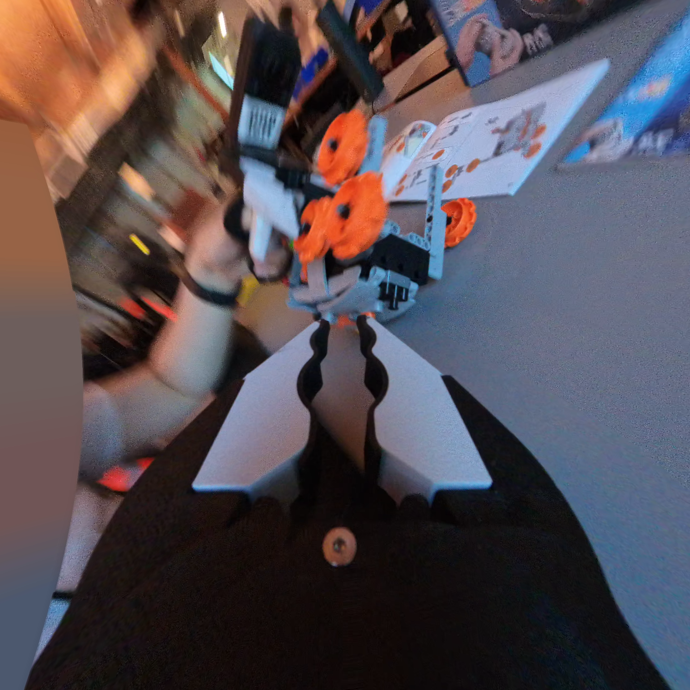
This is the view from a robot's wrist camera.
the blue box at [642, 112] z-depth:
17.5 centimetres.
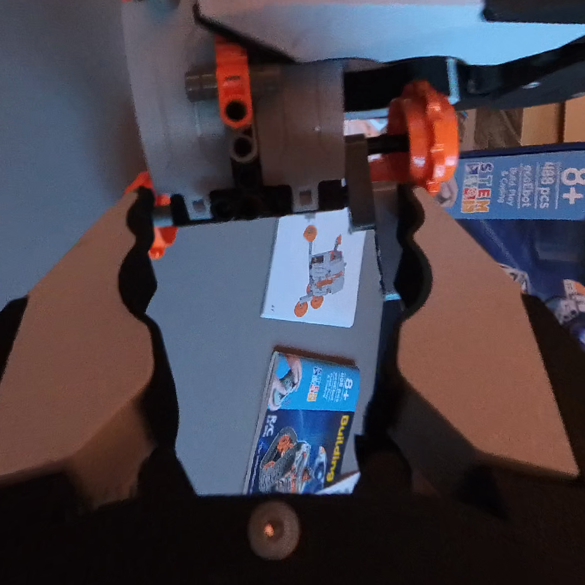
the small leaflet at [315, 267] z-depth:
33.7 centimetres.
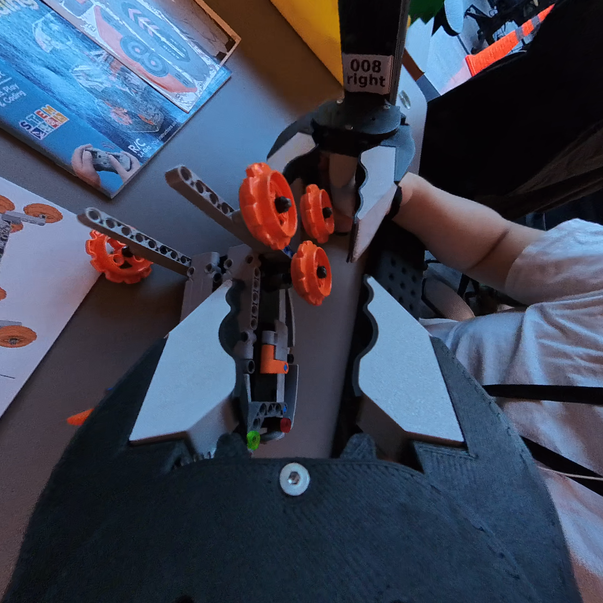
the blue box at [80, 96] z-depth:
17.8 centimetres.
